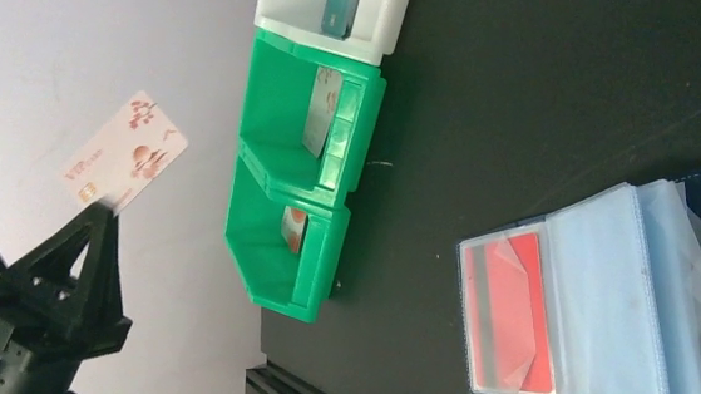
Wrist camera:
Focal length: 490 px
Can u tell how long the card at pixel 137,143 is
3.3 inches.

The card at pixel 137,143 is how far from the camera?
12.9 inches.

